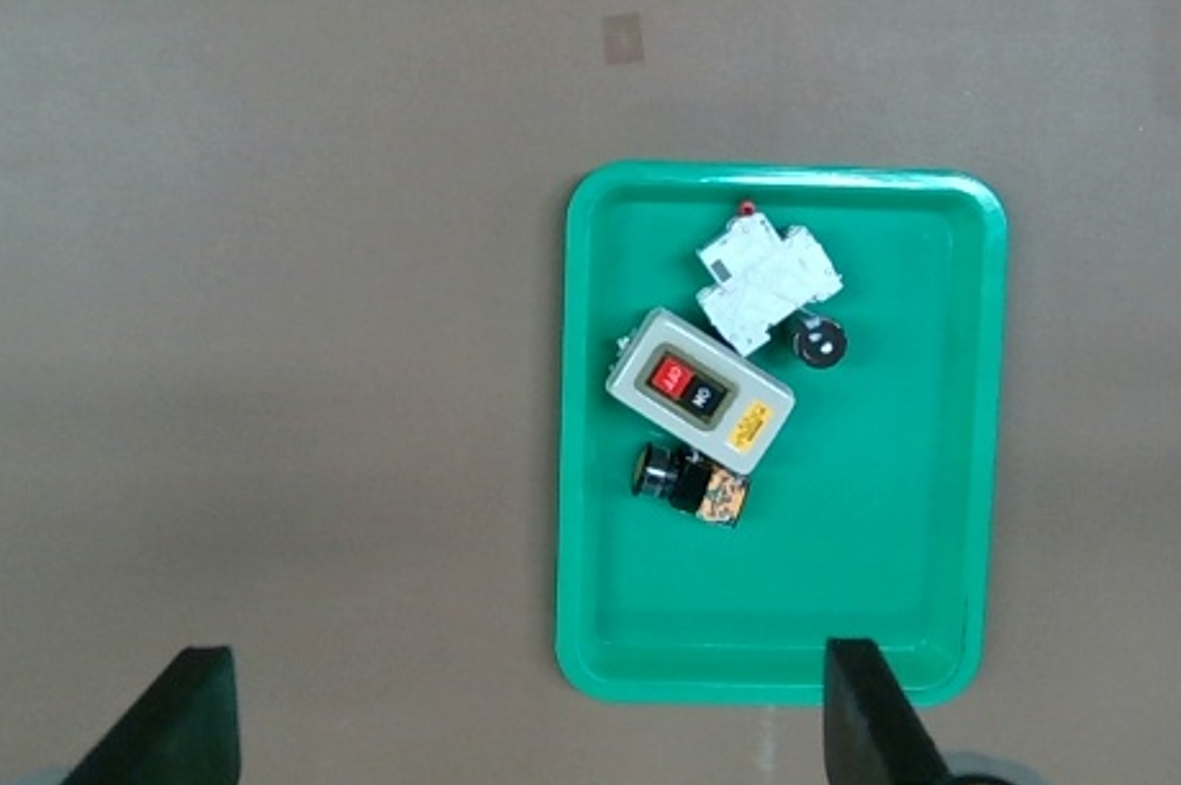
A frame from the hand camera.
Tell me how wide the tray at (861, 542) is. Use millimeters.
261mm.
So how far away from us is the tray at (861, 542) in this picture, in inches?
24.9in.
